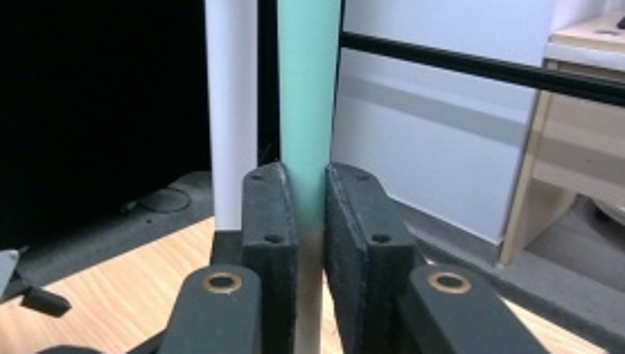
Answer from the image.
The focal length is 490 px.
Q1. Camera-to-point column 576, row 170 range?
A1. 1.46 m

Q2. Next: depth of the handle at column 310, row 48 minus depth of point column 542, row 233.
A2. -1.82 m

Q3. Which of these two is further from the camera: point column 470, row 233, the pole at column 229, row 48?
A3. point column 470, row 233

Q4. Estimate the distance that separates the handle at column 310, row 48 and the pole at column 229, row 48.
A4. 0.08 m

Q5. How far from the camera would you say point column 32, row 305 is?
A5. 0.42 m

